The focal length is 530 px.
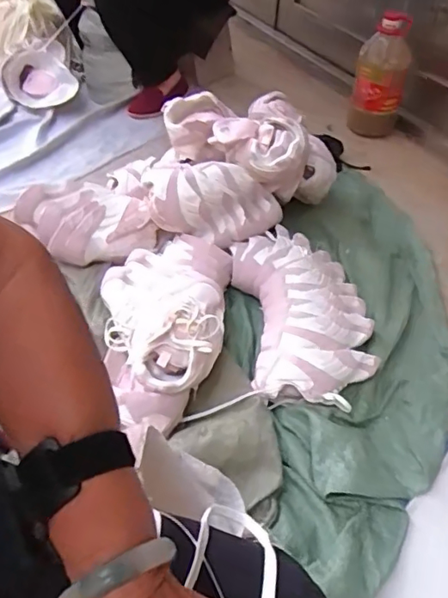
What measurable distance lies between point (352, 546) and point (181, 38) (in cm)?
142.3

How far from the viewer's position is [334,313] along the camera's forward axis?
942mm

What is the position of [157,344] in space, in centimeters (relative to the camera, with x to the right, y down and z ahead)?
(-10.2, 6.9, 84.5)

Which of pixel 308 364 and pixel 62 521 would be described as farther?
pixel 308 364

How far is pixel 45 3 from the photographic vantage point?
1.611 metres

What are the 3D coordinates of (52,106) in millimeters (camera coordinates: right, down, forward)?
(-516, -585, 1587)

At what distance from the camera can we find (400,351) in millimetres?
996

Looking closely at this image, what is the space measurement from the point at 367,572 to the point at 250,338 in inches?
16.66

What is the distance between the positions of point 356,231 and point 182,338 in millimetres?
569

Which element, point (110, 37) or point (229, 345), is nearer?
point (229, 345)

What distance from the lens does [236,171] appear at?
1.073 metres

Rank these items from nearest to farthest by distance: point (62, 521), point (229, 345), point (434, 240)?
point (62, 521)
point (229, 345)
point (434, 240)

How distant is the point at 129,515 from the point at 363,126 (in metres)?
1.482

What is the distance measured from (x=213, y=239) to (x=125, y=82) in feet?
2.821

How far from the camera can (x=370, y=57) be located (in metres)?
1.444

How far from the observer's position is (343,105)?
1641 millimetres

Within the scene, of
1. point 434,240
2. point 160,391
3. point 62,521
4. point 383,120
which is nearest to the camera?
point 62,521

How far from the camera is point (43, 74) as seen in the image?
1.566m

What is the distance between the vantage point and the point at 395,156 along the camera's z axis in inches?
60.35

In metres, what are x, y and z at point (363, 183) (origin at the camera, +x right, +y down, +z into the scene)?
(0.367, -0.304, 1.346)

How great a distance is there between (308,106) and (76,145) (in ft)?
2.611

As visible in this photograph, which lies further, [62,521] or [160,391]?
[160,391]

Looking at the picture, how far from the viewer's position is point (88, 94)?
1670mm
